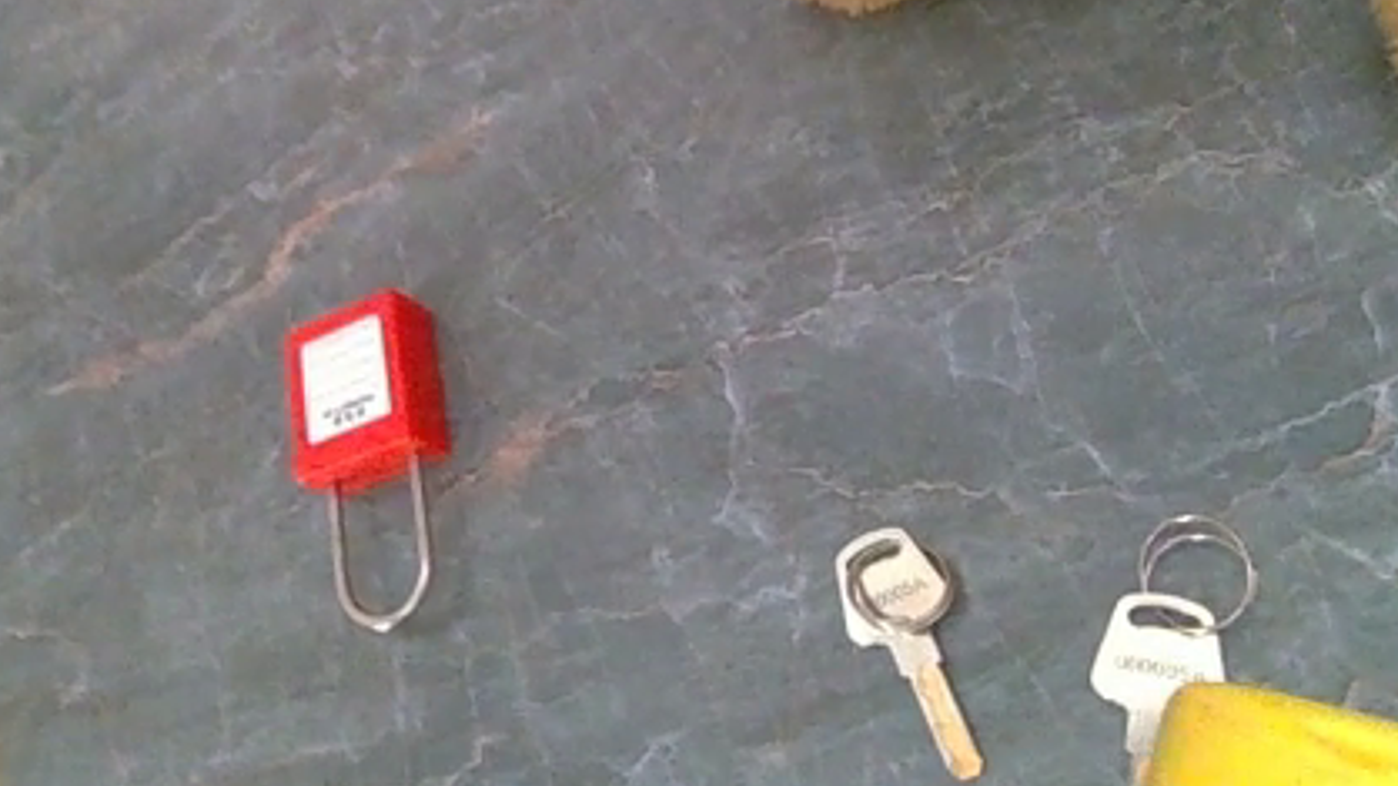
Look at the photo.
(1) Please tell me the depth of the red padlock @ <362, 366> as seen from the camera.
a. 21 cm b. 35 cm
Solution: b
(2) Please tell me the depth of the small key @ <904, 583> as seen from the camera.
a. 53 cm b. 28 cm
Solution: b
(3) 6 cm of clearance, enough for the red padlock @ <362, 366>?
a. Yes b. No
Solution: a
